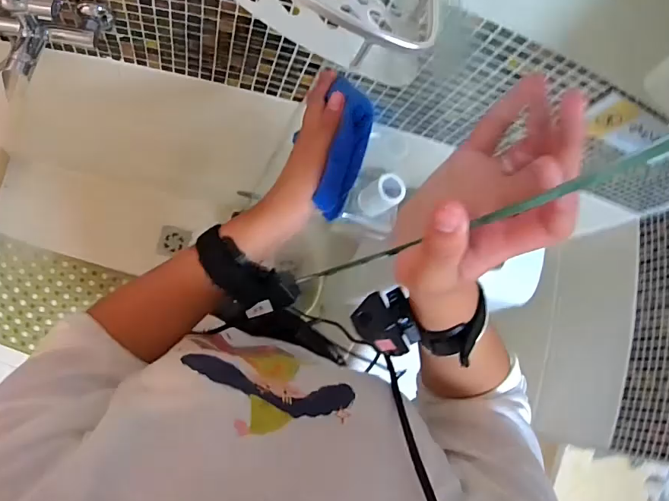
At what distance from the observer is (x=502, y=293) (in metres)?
0.990

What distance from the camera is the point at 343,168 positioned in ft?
1.182

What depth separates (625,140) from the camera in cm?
65.7

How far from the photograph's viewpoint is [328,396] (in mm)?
327

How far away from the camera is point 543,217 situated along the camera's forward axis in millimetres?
196

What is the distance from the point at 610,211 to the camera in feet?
3.030

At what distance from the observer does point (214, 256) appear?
37.8 centimetres

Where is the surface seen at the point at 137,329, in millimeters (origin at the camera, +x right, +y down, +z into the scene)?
(-160, 70, 360)

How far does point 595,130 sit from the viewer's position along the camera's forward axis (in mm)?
659

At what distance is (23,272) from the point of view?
118.6cm
